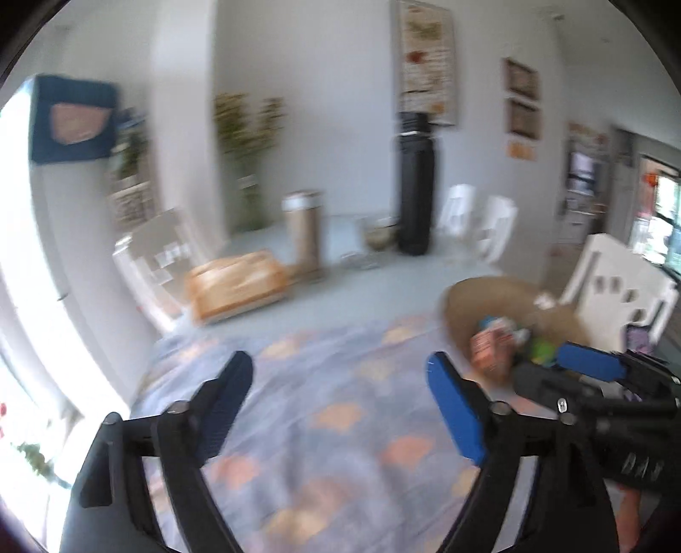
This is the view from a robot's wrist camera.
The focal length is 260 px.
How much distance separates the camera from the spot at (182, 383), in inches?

~12.5 in.

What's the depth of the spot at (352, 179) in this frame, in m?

~1.013 m.

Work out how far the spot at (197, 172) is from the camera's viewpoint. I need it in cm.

~73.5 cm.

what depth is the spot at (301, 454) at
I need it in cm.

~24.2 cm.

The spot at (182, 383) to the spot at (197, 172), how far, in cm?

~71.5 cm.

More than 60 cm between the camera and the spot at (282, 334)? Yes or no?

No.

